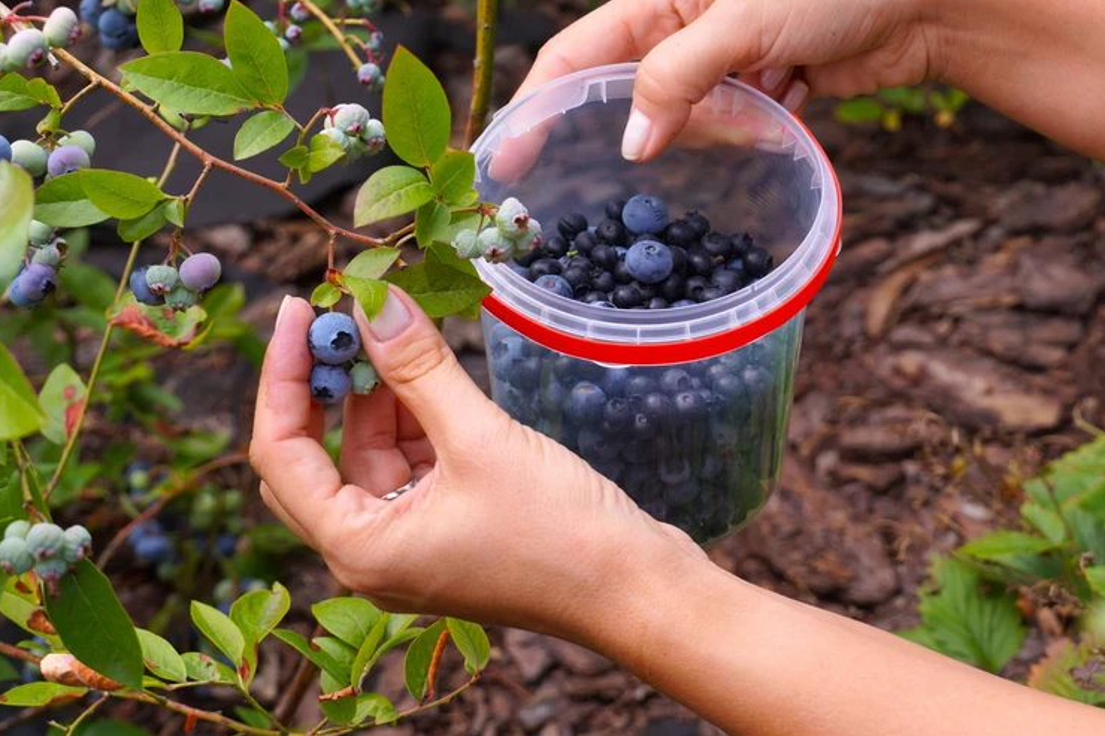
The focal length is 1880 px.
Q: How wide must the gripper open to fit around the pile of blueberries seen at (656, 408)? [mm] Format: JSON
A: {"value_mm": 104}
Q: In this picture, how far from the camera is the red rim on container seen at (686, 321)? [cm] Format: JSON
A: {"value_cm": 61.0}
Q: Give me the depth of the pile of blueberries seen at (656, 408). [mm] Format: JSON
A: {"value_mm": 644}
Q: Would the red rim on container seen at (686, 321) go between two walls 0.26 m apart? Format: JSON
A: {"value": true}
